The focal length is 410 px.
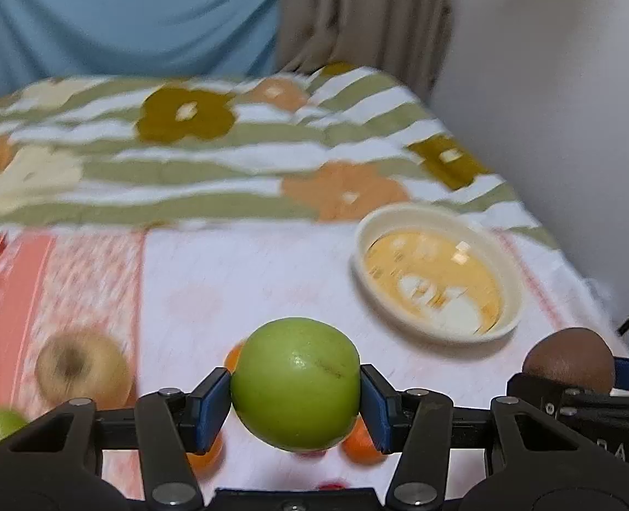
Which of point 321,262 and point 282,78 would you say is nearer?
point 321,262

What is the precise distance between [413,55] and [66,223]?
1.351 meters

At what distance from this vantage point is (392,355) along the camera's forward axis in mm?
359

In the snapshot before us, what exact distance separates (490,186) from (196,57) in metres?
1.138

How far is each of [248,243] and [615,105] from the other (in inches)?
38.14

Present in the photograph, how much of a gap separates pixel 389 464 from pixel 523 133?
1155 millimetres

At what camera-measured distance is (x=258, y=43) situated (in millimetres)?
1423

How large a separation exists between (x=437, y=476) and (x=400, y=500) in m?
0.010

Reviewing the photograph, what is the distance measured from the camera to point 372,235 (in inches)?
17.96

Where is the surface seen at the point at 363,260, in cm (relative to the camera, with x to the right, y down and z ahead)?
(5.1, 0.5, 42.2)

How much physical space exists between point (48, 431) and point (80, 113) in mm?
1118

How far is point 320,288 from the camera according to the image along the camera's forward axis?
40.6cm

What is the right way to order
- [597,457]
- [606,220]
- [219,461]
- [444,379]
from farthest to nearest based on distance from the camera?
[606,220] > [444,379] > [219,461] > [597,457]

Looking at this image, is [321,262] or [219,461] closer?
[219,461]

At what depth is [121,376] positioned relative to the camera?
254 mm

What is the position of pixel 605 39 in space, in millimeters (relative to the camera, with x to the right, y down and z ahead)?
(749, -566, 740)

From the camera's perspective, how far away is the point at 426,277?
0.436m

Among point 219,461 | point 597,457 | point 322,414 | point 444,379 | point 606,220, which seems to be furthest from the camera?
point 606,220

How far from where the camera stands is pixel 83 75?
49.19 inches

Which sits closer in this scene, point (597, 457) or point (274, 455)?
point (597, 457)

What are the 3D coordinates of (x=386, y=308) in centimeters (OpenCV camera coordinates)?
(6.5, 4.7, 36.1)

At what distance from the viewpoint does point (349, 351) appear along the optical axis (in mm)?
141

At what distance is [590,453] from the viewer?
6.3 centimetres
